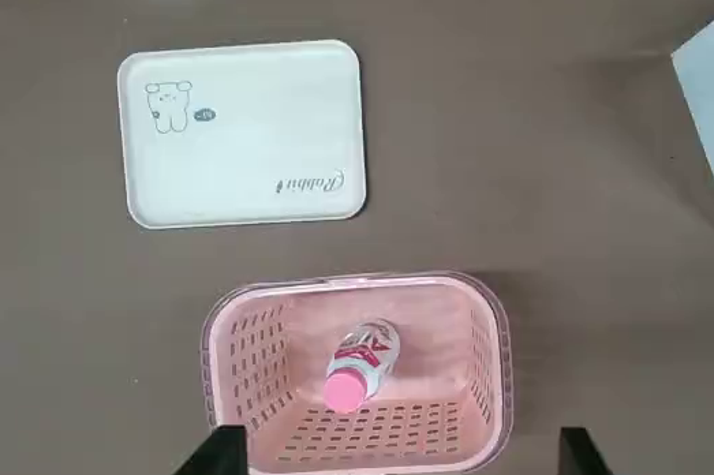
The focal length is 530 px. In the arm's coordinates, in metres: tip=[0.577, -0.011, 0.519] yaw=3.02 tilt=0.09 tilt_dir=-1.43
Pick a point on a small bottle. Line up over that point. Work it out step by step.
Small bottle: pixel (363, 362)
Going straight down, the gripper lands at: (445, 286)
Offset right in the picture ≈ -0.074 m
Offset up in the picture ≈ -0.058 m
Picture right, in the arm's axes = (cos(yaw), sin(yaw)) = (cos(3.02), sin(3.02)) = (-0.993, 0.121)
Picture up, in the arm's axes = (-sin(yaw), cos(yaw)) = (-0.121, -0.993)
Move = offset right · picture right + offset up · picture up = -0.074 · (-0.993, 0.121) + (-0.058) · (-0.121, -0.993) = (0.080, 0.049) m
Target = tip + move = (0.577, -0.011) + (0.080, 0.049) = (0.657, 0.038) m
Length of the move = √(0.080² + 0.049²) = 0.094 m
Lined up before moving (within 0.02 m)? 0.094 ≥ 0.02, so no
